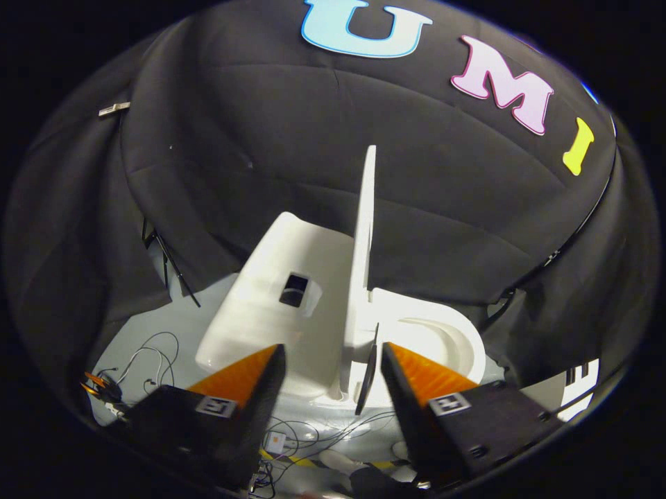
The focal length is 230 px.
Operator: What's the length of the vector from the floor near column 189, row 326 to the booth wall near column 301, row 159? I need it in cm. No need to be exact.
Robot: The floor near column 189, row 326 and the booth wall near column 301, row 159 are 91 cm apart.
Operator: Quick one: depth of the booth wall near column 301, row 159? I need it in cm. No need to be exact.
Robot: The z-distance from the camera to the booth wall near column 301, row 159 is 59 cm.
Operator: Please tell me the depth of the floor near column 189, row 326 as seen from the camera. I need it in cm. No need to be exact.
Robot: The depth of the floor near column 189, row 326 is 83 cm.
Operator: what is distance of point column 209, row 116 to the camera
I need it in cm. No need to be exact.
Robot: The distance from the camera to point column 209, row 116 is 48 cm.
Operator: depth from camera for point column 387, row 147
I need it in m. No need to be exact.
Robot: Measured from the camera, point column 387, row 147 is 0.54 m away.
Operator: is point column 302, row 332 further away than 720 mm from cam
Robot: nope
